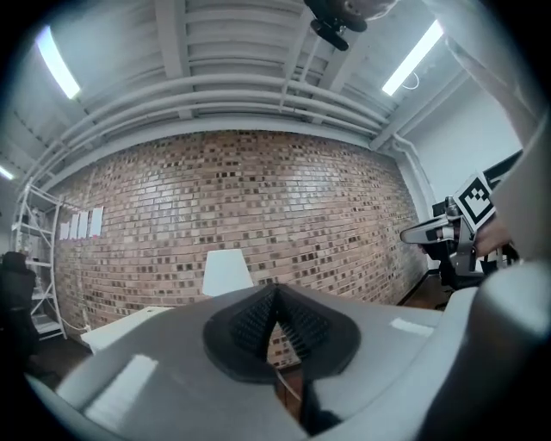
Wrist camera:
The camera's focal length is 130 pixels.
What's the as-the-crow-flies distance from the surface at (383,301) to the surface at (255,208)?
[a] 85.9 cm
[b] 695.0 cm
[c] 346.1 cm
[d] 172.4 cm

d

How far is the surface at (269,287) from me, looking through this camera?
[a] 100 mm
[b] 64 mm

a

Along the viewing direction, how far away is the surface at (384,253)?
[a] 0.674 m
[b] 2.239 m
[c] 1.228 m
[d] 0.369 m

c

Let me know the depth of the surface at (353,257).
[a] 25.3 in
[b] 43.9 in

b

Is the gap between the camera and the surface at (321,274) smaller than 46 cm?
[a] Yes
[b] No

b

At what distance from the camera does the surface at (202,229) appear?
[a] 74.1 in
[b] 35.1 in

b

